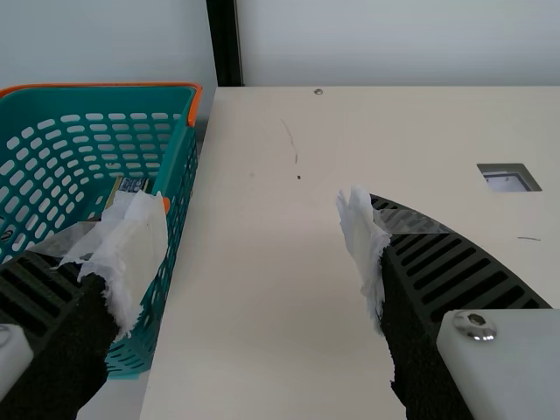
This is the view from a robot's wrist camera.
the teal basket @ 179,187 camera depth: 35.6 cm
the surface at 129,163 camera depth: 56.5 cm
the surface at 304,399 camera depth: 26.5 cm
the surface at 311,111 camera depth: 51.2 cm
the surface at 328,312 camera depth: 30.9 cm
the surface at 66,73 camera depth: 60.2 cm
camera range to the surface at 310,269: 33.8 cm
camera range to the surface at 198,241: 35.9 cm
